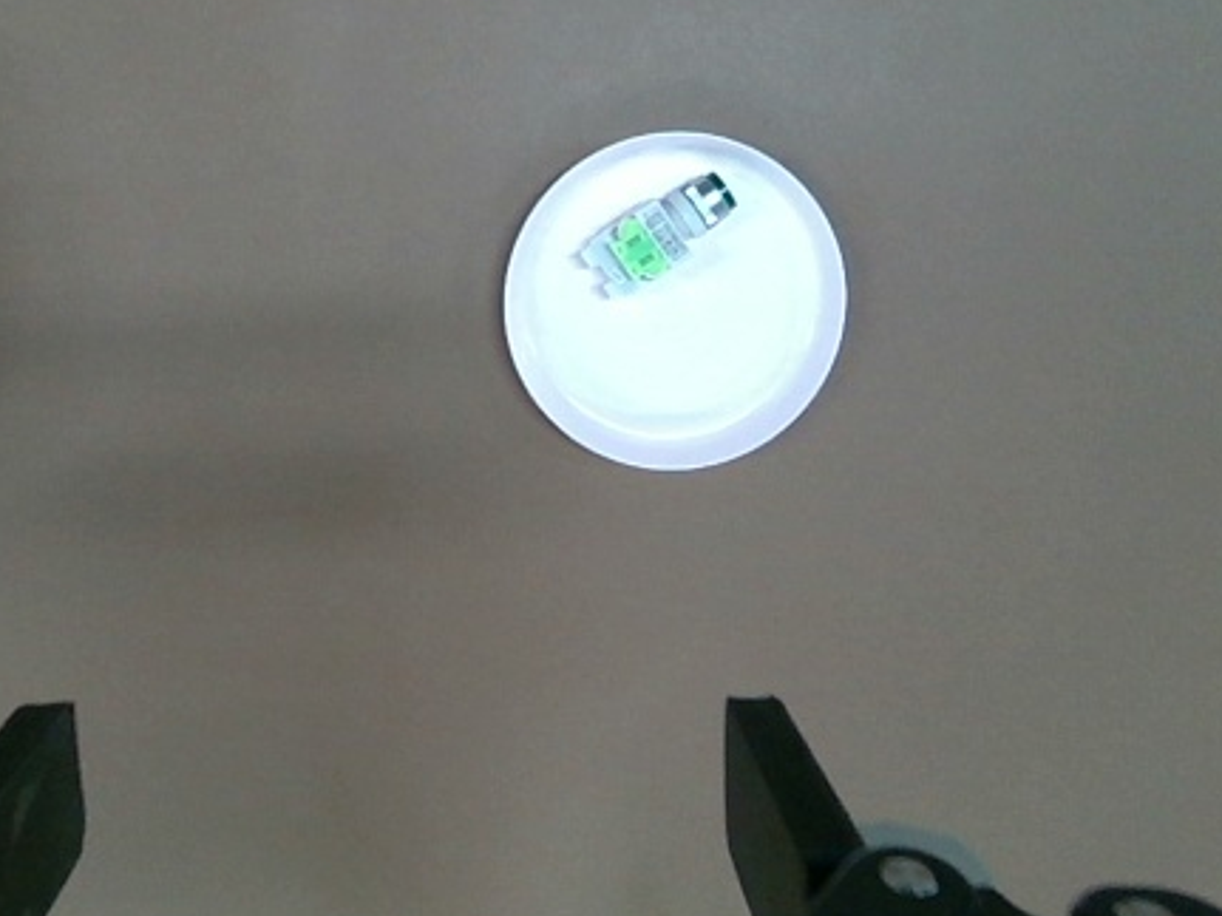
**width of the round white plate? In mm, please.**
From the image, the width of the round white plate is estimated at 183 millimeters.

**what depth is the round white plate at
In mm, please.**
The distance from the camera to the round white plate is 611 millimeters.

